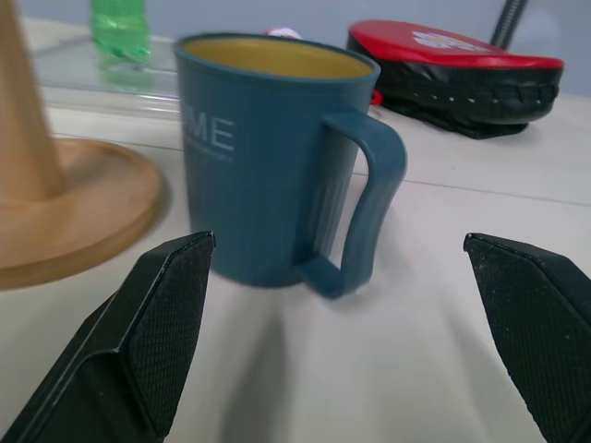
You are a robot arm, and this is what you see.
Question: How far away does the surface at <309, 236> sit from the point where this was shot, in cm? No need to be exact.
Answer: 16 cm.

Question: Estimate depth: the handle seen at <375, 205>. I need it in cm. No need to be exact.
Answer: 13 cm.

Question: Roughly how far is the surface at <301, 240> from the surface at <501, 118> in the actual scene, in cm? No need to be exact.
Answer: 32 cm.

